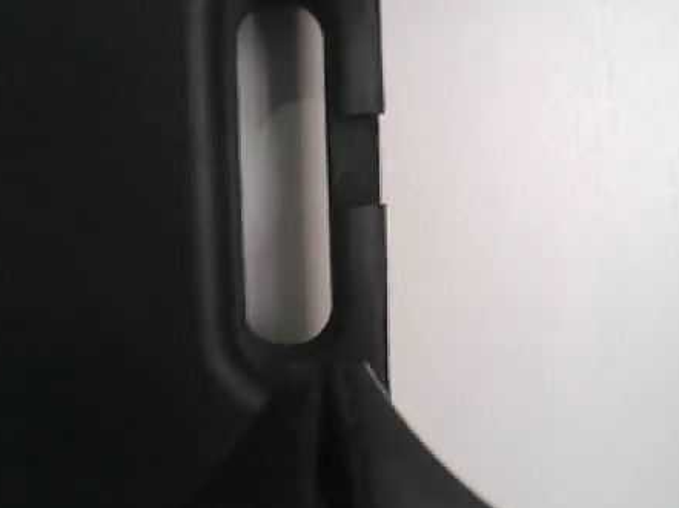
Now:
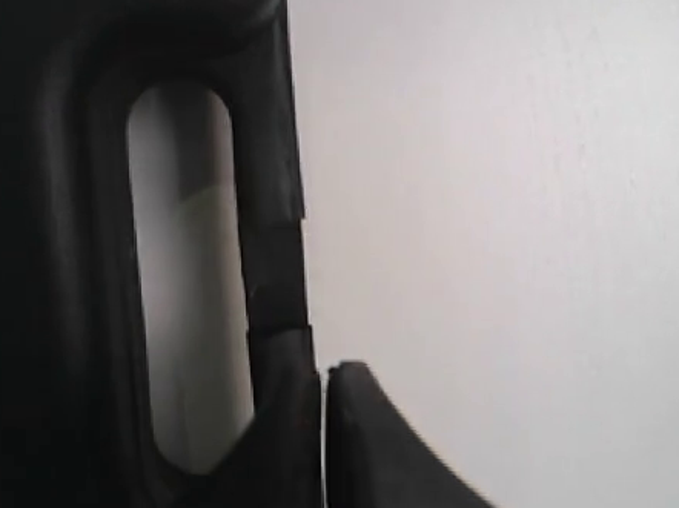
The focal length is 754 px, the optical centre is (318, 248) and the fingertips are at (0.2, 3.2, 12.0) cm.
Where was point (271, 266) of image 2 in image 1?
[353, 154]
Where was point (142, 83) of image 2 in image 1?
[254, 1]
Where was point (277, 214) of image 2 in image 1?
[363, 103]
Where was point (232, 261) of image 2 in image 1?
[316, 164]
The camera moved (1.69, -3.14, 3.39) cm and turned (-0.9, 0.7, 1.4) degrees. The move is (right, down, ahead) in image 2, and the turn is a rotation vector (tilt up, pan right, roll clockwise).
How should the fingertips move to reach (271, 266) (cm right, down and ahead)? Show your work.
In image 1: (353, 154)
Lens distortion: small
Corrected for the turn = (353, 154) rotated by (0.9, -0.7, -1.4) degrees = (341, 141)
Shift in y = 141 − 266 = -125 px
Pixels from centre = 141 − 248 = -107 px
Depth = (focal length × move down − pixels from centre × move ahead) ÷ shift = (754 × (-3.14) − (-107) × 3.39) ÷ (-125) = (-2367.56 − (-362.73)) ÷ (-125) = -2004.83 ÷ (-125) = 16.0 cm
Right of the camera = (x − centre x) × depth ÷ focal length = (271 − 318) × 16.0 ÷ 754 = -1.0 cm
Down from the camera = (y − centre y) × depth ÷ focal length = (266 − 248) × 16.0 ÷ 754 = 0.4 cm
Offset = (right, down, depth) − fingertips = (-1.0, 0.4, 16.0) − (0.2, 3.2, 12.0) = (-1.2, -2.8, 4.0) cm
Is that point where the fingertips would close? no
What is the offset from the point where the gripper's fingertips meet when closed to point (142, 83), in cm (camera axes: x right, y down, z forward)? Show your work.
In image 1: (254, 1)
Lens distortion: small
Corrected for the turn = (254, 1) rotated by (0.9, -0.7, -1.4) degrees = (238, -11)
Shift in x = 238 − 142 = 96 px
Pixels from centre = 238 − 318 = -80 px
Depth = (focal length × move right − pixels from centre × move ahead) ÷ shift = (754 × 1.69 − (-80) × 3.39) ÷ 96 = (1274.26 − (-271.2)) ÷ 96 = 1545.46 ÷ 96 = 16.1 cm
Right of the camera = (x − centre x) × depth ÷ focal length = (142 − 318) × 16.1 ÷ 754 = -3.8 cm
Down from the camera = (y − centre y) × depth ÷ focal length = (83 − 248) × 16.1 ÷ 754 = -3.5 cm
Offset = (right, down, depth) − fingertips = (-3.8, -3.5, 16.1) − (0.2, 3.2, 12.0) = (-4.0, -6.7, 4.1) cm
Is that point where the fingertips would close? no
